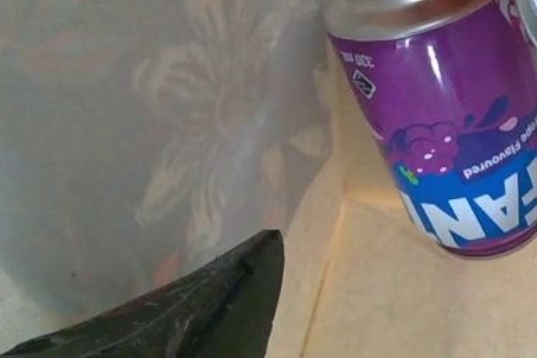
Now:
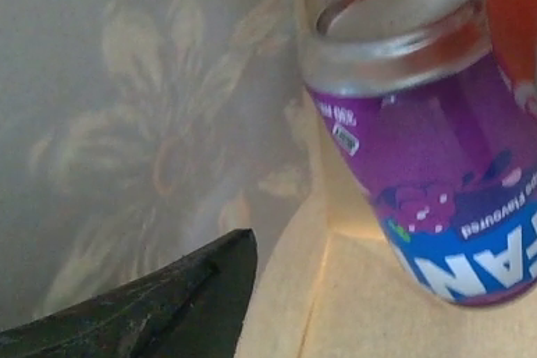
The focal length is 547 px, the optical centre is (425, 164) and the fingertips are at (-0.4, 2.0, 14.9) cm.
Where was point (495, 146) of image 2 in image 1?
[494, 93]
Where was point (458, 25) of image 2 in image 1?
out of view
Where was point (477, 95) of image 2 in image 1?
[479, 42]
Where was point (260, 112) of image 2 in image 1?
[295, 70]
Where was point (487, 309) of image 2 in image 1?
[487, 259]
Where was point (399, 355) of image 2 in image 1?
[407, 299]
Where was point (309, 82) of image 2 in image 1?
[334, 33]
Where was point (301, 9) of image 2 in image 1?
out of view
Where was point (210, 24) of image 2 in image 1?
out of view
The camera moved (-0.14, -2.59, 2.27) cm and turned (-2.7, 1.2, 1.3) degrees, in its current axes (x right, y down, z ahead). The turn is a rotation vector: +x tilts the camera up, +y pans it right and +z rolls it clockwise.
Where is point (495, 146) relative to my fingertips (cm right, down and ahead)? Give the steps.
Match in image 1: (494, 93)
Lens distortion: small
Corrected for the turn = (494, 93) rotated by (2.7, -1.2, -1.3) degrees = (481, 65)
Parallax in y = 65 - 146 = -81 px
Pixels from centre = 65 - 164 = -99 px
Depth = (focal length * move down - pixels from centre * move ahead) / parallax = (547 * (-2.59) - (-99) * 2.27) / (-81) = (-1416.73 - (-224.73)) / (-81) = -1192 / (-81) = 14.7 cm
Right of the camera = (x - centre x) * depth / focal length = (495 - 425) * 14.7 / 547 = 1.9 cm
Down from the camera = (y - centre y) * depth / focal length = (146 - 164) * 14.7 / 547 = -0.5 cm
From the fingertips = (right, down, depth) - fingertips = (1.9, -0.5, 14.7) - (-0.4, 2.0, 14.9) = (2.3, -2.5, -0.2) cm
Is that point where the fingertips would close? no
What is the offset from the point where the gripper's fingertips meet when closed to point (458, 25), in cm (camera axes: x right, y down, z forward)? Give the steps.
Match in image 1: out of view, so can't triangulate
Estimated depth: about 13.0 cm
Right of the camera = (x - centre x) * depth / focal length = (458 - 425) * 13.0 / 547 = 0.8 cm
Down from the camera = (y - centre y) * depth / focal length = (25 - 164) * 13.0 / 547 = -3.3 cm
From the fingertips = (right, down, depth) - fingertips = (0.8, -3.3, 13.0) - (-0.4, 2.0, 14.9) = (1.2, -5.3, -1.9) cm
Is that point where the fingertips would close? no
